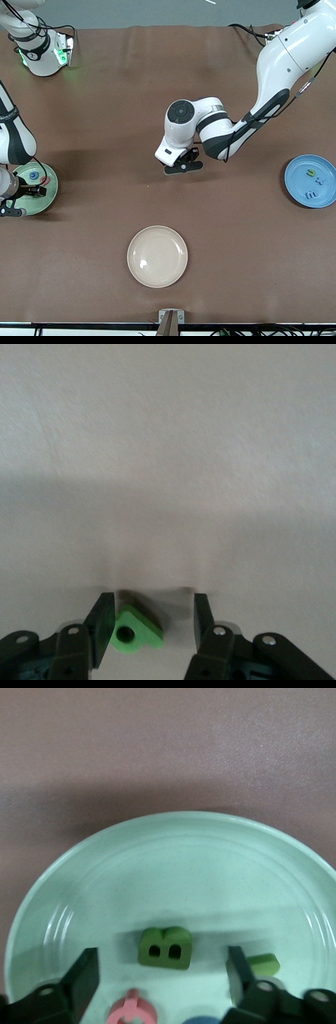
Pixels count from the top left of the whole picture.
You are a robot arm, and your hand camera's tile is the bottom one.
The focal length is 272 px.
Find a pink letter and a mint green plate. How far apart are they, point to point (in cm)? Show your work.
Pink letter: at (133, 1010), depth ~ 17.0 cm
Mint green plate: at (186, 869), depth ~ 15.2 cm
Gap in the image plane ~ 9.6 cm
Depth gap = 17.0 - 15.2 = 1.8 cm
Total distance = sqrt(gap in the image plane**2 + depth gap**2) = sqrt(9.6**2 + 1.8**2) = 9.8 cm
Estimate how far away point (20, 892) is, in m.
0.161
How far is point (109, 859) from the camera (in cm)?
14.6
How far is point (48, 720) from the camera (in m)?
0.137
